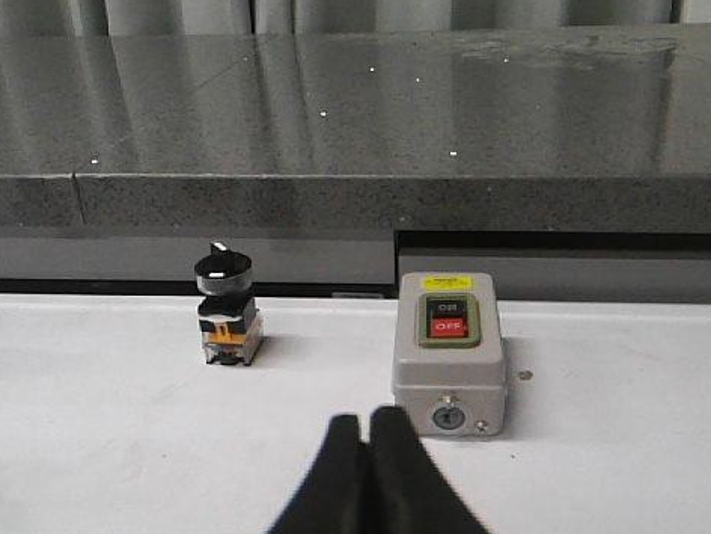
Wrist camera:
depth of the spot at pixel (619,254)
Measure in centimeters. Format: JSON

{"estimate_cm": 51.6}

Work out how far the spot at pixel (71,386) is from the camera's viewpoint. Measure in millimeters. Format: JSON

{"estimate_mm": 457}

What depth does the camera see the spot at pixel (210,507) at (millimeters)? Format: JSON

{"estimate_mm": 362}

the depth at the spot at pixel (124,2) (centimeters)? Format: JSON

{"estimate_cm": 108.6}

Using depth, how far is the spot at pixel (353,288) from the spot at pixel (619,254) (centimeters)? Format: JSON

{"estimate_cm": 19.0}

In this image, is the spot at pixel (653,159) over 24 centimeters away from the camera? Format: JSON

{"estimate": true}

